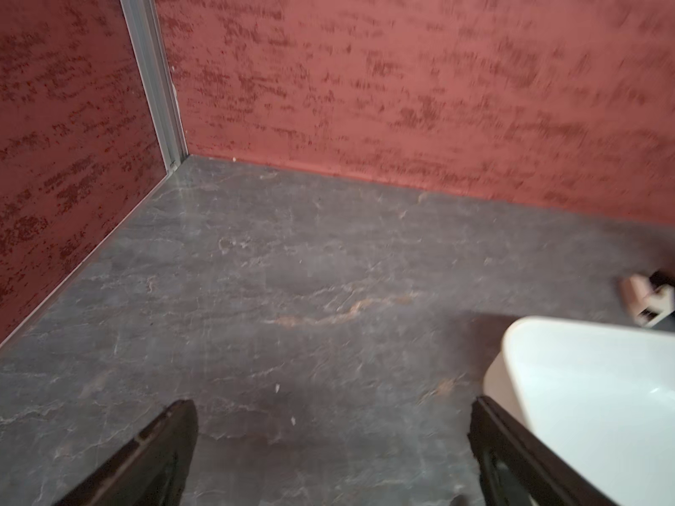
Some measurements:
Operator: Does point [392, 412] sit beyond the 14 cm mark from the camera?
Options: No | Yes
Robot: Yes
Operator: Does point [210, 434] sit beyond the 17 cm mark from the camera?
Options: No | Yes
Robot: Yes
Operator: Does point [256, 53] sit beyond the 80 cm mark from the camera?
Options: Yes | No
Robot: No
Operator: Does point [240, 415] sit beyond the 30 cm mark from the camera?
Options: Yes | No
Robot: No
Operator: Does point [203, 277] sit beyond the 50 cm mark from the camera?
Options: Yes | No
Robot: No
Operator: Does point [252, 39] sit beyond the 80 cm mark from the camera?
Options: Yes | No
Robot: No
